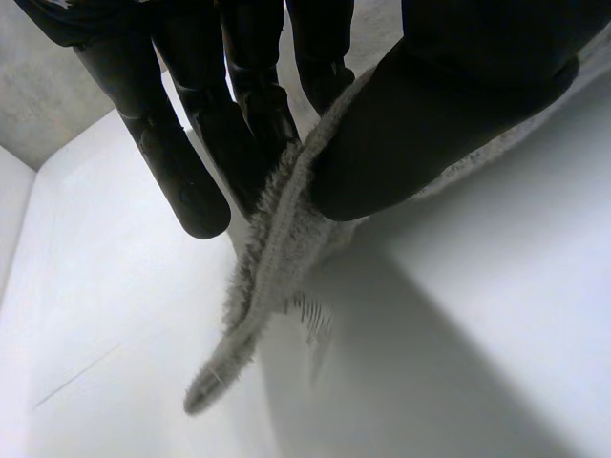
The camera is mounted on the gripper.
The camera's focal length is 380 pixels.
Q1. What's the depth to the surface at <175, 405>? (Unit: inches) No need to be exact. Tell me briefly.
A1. The surface at <175, 405> is at a depth of 9 in.

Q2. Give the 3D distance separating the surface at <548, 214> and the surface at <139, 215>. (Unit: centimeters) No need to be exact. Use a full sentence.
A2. In the real scene, the surface at <548, 214> and the surface at <139, 215> are separated by 36 cm, point to point.

